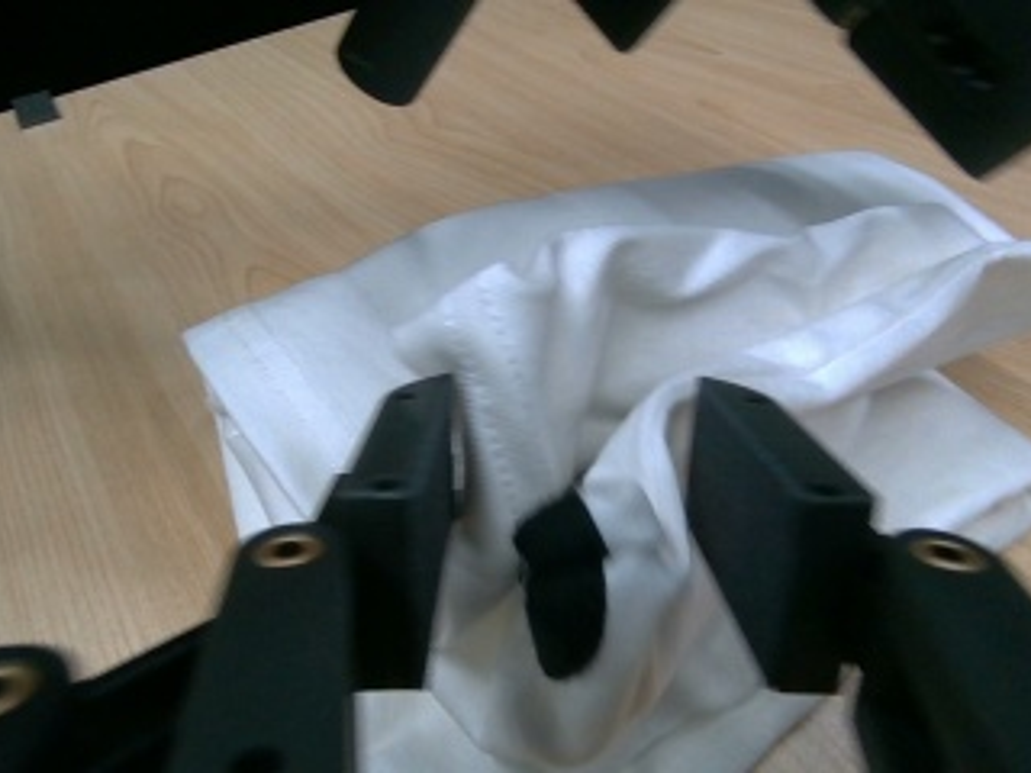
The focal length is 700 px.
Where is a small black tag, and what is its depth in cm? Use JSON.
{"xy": [562, 587], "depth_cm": 9.4}
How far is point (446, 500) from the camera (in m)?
0.092
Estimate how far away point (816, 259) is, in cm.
14.6
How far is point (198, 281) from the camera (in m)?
0.261
